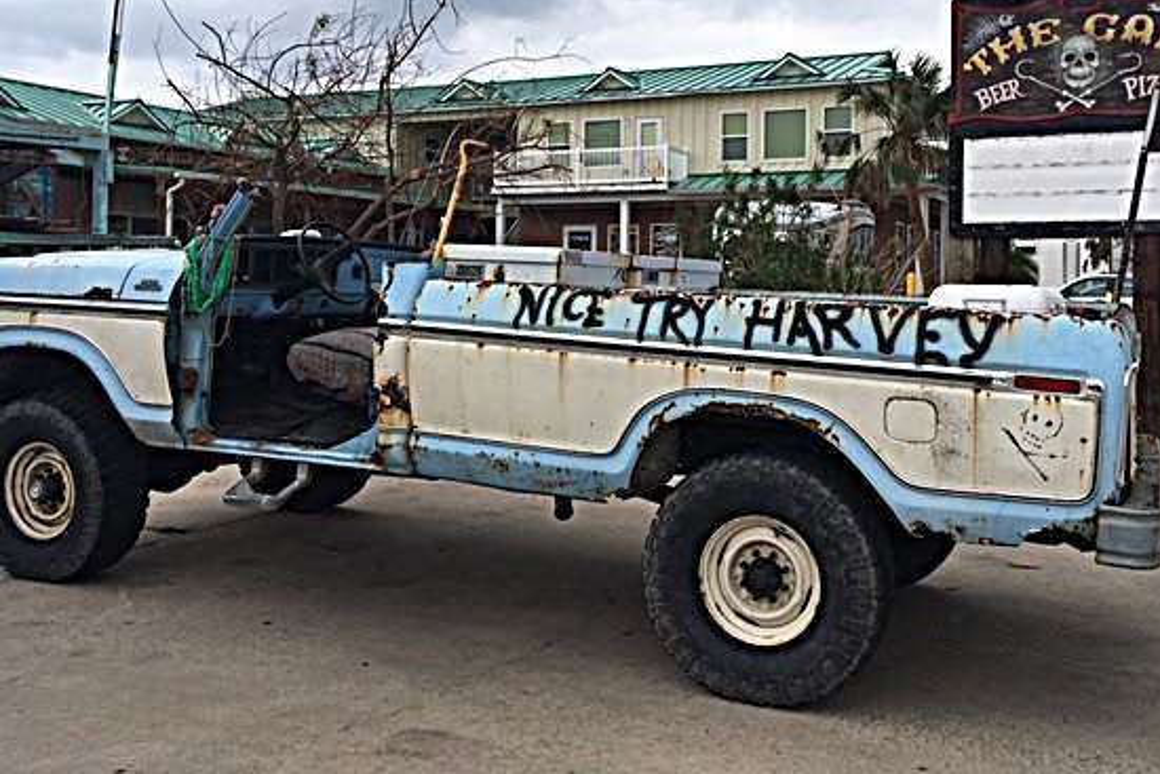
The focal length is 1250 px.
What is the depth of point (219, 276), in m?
5.50
